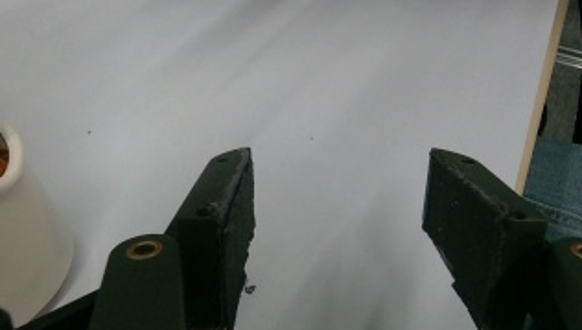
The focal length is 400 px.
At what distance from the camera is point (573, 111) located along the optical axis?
0.94 meters

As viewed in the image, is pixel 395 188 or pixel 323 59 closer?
pixel 395 188

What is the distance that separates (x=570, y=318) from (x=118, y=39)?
0.24 meters

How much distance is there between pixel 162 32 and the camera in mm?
228

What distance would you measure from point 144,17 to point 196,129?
10.6 centimetres

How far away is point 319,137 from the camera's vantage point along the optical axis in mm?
170

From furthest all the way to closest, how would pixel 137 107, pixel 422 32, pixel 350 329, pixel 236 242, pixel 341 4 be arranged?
1. pixel 341 4
2. pixel 422 32
3. pixel 137 107
4. pixel 350 329
5. pixel 236 242

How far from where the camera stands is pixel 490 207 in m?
0.07

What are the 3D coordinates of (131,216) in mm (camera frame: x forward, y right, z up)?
(151, -59, -19)

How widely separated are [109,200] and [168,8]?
0.14 meters

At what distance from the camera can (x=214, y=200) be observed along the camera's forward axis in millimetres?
77

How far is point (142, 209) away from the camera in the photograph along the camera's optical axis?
6.00 inches

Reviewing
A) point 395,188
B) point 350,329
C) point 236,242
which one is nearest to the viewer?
point 236,242

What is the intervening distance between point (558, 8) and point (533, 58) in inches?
2.24

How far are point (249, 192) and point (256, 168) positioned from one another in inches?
2.62

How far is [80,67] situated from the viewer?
21.2 centimetres

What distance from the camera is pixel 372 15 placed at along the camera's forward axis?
0.23 metres

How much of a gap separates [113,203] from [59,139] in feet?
0.16

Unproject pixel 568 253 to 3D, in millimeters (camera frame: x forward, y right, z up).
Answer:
(64, 46, -15)

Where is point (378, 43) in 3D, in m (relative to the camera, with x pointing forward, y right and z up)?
(0.210, 0.047, 0.065)

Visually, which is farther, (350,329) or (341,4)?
(341,4)

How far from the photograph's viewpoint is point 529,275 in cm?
7.0

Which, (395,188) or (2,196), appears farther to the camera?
(395,188)
